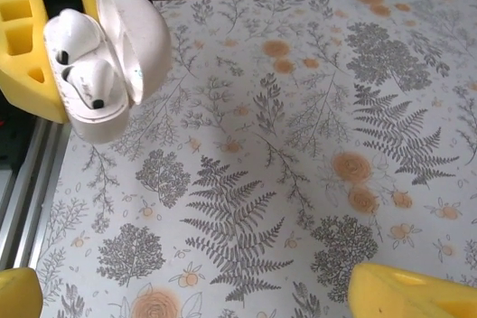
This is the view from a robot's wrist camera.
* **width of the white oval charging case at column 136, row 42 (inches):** 1.6
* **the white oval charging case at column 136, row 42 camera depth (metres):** 0.106
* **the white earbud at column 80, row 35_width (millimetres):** 14
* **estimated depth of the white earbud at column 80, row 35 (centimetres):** 11.8
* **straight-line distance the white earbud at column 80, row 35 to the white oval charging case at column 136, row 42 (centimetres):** 2.4
